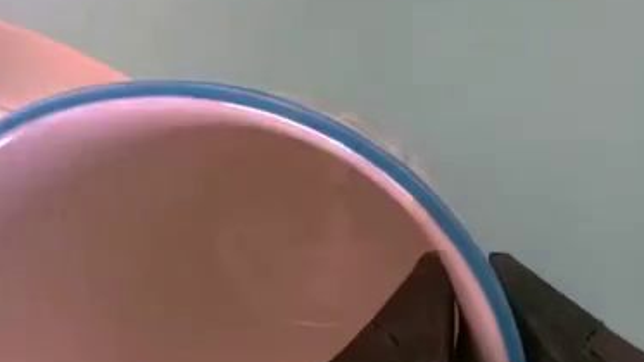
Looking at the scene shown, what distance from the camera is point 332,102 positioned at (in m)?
0.277

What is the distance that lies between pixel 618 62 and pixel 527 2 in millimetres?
52

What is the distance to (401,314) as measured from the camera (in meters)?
0.076

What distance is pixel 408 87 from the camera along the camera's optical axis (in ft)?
0.877

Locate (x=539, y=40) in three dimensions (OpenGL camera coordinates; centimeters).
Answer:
(10.2, 6.7, -25.0)

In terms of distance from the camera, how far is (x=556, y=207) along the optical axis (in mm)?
245

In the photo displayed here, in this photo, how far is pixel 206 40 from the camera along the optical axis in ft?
0.977

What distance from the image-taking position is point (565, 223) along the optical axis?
244 mm

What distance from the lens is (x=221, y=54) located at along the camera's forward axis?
29.5 cm

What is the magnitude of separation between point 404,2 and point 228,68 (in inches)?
3.72

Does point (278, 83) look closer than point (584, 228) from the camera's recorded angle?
No

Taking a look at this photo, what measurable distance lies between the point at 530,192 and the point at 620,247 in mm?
48

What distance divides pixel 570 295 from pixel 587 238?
27 millimetres

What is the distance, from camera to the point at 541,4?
0.823 feet

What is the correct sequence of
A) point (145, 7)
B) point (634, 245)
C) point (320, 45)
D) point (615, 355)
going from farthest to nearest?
1. point (145, 7)
2. point (320, 45)
3. point (634, 245)
4. point (615, 355)

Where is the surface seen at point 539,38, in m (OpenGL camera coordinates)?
(0.102, 0.067, -0.251)

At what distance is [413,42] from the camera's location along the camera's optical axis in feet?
0.878

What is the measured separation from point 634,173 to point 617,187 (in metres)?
0.010

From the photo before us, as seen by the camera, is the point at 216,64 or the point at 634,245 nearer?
the point at 634,245

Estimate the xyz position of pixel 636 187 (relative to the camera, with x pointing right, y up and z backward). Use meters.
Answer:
(0.143, -0.003, -0.235)

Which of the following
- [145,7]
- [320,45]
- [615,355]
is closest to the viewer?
[615,355]

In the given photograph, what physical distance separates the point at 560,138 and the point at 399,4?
10.1cm
